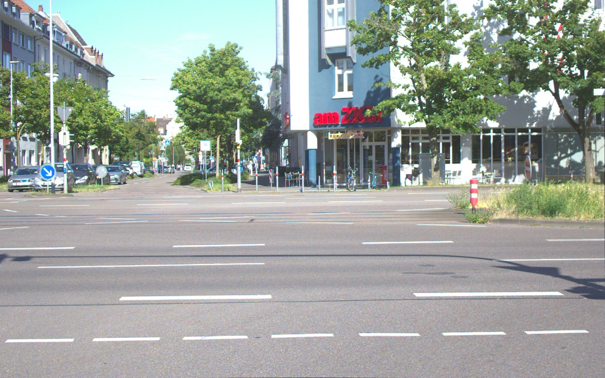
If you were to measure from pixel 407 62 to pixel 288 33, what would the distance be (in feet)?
49.3

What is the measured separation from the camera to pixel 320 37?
57137mm

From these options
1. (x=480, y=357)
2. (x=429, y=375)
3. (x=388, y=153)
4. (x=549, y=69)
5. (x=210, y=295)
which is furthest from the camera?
(x=388, y=153)

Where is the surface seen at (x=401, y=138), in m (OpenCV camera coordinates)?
(5.18, -2.37, 55.31)

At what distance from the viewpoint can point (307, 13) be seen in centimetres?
5699

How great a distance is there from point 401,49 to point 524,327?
38.3 meters

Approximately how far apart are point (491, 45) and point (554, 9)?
16.9 ft

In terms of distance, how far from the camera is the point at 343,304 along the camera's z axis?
10.6 m

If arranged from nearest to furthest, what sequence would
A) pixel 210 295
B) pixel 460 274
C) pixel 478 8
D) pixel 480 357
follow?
1. pixel 480 357
2. pixel 210 295
3. pixel 460 274
4. pixel 478 8

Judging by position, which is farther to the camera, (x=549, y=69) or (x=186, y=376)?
(x=549, y=69)

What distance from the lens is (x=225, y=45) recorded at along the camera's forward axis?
70.9 metres

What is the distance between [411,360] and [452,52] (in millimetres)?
38159

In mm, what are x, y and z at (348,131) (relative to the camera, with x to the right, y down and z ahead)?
(2477, -2775, 56220)

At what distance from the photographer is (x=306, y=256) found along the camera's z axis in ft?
50.0

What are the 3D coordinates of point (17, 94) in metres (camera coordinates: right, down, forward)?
(-19.57, -6.24, 74.72)

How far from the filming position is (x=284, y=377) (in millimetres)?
7397

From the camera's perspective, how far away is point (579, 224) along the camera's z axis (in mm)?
19897

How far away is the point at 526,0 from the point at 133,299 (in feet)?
143

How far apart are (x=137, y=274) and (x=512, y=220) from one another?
983 cm

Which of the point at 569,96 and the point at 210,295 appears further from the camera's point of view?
the point at 569,96

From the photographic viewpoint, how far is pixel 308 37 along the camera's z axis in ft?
187

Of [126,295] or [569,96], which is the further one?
[569,96]

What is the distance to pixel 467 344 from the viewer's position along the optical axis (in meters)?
8.52
